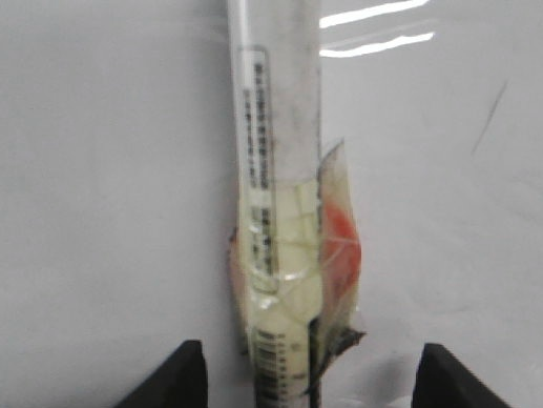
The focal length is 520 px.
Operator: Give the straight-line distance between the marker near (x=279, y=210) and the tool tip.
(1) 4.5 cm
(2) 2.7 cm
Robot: 1
